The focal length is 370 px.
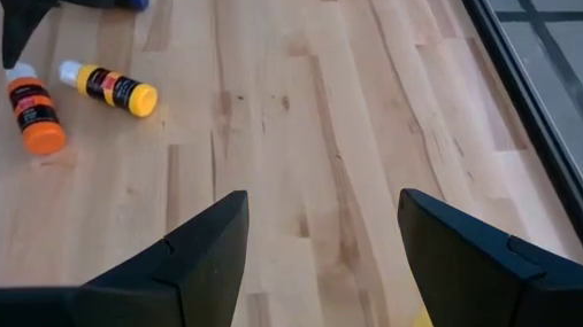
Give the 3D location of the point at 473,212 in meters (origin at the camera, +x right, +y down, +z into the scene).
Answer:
(0.185, 0.050, 0.381)

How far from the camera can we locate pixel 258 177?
381 millimetres

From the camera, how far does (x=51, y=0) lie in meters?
0.336

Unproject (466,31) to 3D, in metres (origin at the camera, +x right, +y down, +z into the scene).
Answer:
(0.239, -0.180, 0.499)

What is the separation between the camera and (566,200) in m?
0.389

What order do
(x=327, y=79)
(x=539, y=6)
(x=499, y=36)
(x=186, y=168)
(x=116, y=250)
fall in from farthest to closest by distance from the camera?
(x=539, y=6) → (x=499, y=36) → (x=327, y=79) → (x=186, y=168) → (x=116, y=250)

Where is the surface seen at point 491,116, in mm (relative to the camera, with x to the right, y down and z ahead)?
(237, -56, 438)

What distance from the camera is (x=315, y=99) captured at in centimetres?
42.9

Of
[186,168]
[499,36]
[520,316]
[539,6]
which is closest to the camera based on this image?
[520,316]

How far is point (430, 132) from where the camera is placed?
1.381 ft

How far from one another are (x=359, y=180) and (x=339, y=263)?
8.7 cm

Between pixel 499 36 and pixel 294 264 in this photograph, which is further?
pixel 499 36

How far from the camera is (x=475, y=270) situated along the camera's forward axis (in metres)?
0.076

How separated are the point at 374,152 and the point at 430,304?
315 mm

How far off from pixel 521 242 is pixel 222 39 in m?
0.439

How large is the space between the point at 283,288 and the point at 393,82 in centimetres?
27.1

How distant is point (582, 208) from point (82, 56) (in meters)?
0.566

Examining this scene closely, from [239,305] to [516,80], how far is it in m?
0.406

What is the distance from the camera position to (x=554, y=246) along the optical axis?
0.372m

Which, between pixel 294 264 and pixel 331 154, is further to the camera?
pixel 331 154

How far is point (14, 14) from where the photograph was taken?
0.332m

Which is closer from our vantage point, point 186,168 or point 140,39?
point 186,168

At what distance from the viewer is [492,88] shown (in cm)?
45.7
